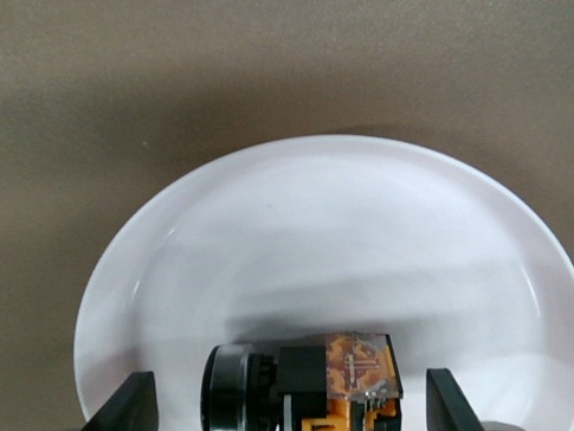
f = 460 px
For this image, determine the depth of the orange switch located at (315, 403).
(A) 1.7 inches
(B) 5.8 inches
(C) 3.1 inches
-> B
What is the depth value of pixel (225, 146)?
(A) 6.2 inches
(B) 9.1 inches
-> A
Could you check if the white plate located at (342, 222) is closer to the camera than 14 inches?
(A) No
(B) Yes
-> B
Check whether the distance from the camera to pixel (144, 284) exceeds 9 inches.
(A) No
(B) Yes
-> A
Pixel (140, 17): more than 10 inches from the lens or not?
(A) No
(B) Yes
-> A
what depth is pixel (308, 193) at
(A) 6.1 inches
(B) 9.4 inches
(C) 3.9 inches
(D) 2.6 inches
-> A
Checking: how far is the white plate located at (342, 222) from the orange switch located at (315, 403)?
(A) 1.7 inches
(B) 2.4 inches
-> B
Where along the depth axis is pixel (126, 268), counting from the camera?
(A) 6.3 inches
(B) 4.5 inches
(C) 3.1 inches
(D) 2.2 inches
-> A
